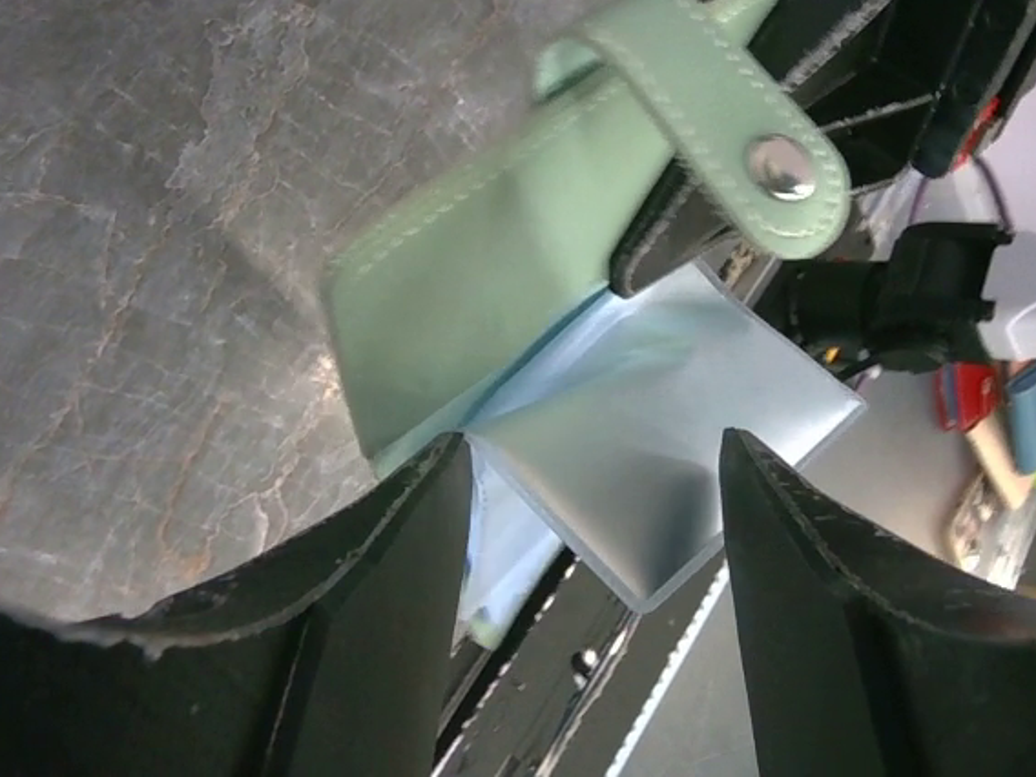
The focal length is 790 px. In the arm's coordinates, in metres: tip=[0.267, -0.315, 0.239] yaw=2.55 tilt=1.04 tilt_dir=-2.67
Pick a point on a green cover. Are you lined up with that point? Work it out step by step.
Green cover: pixel (476, 265)
Going straight down, the gripper lands at: (576, 436)
Error right in the picture ~ -0.027 m
Error up in the picture ~ 0.031 m
Picture right, in the arm's axes = (cos(yaw), sin(yaw)) = (cos(2.55), sin(2.55)) = (-0.830, 0.558)
Picture up, in the arm's axes = (-sin(yaw), cos(yaw)) = (-0.558, -0.830)
Move = error right * picture right + error up * picture up = -0.027 * (-0.830, 0.558) + 0.031 * (-0.558, -0.830) = (0.005, -0.041) m
Target = tip + move = (0.267, -0.315) + (0.005, -0.041) = (0.272, -0.356) m
Length of the move = sqrt(0.005**2 + (-0.041)**2) = 0.041 m
Lined up (within 0.02 m)? 0.041 >= 0.02, so no
